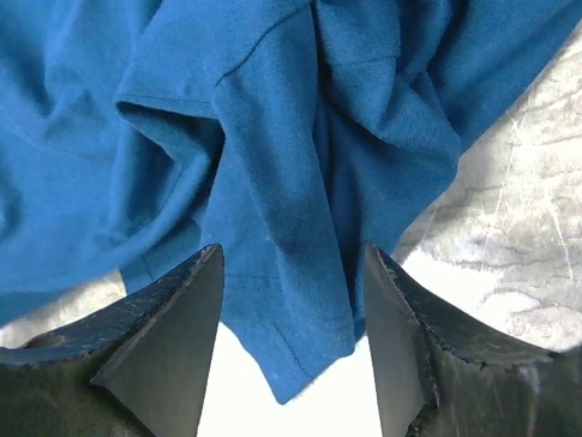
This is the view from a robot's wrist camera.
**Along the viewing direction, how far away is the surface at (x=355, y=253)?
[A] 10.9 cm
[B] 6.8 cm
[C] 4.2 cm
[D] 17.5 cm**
D

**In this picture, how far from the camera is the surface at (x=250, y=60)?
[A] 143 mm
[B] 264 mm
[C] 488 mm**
A

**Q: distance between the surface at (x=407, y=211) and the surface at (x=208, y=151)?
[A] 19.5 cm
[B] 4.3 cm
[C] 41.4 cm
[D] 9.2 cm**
D

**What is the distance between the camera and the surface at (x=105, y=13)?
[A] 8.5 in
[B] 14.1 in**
A

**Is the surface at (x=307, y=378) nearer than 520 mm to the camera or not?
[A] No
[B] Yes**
B

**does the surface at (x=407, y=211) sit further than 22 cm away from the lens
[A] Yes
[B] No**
B

